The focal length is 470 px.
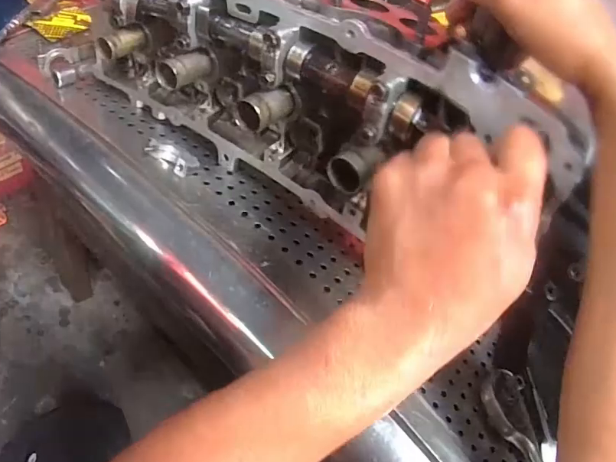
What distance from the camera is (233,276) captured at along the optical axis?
1.226 feet

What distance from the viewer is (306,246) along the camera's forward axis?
16.39 inches

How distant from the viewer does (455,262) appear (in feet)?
0.687

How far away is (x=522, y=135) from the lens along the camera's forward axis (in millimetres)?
214

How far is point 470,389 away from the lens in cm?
38.0

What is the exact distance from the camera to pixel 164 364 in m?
0.943

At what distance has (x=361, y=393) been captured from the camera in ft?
0.713

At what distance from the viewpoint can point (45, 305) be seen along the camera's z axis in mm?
940

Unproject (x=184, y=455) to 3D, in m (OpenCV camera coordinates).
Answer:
(-0.061, 0.118, 0.221)

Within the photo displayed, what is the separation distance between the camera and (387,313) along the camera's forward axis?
0.734 feet
